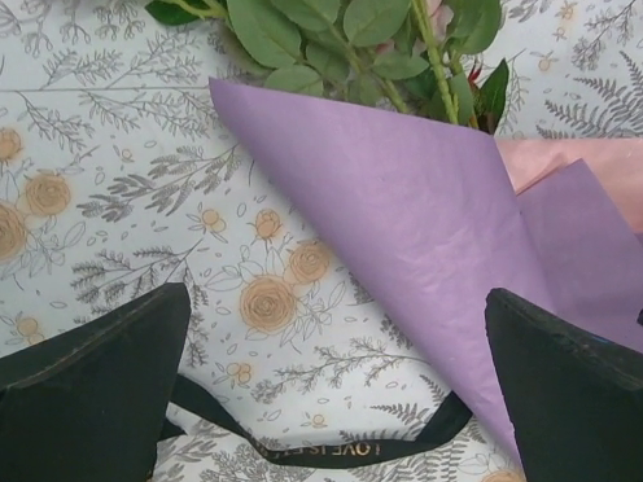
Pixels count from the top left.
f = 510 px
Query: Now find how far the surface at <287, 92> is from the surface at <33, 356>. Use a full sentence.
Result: distance from the surface at <33, 356> to the surface at <287, 92> is roughly 8.7 inches
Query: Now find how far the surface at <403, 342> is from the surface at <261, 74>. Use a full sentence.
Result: distance from the surface at <261, 74> to the surface at <403, 342> is roughly 8.3 inches
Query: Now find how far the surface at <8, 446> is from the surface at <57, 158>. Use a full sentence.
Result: distance from the surface at <57, 158> to the surface at <8, 446> is roughly 11.8 inches
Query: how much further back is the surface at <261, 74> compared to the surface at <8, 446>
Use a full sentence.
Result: Relative to the camera, the surface at <261, 74> is deeper than the surface at <8, 446> by 10.0 inches.
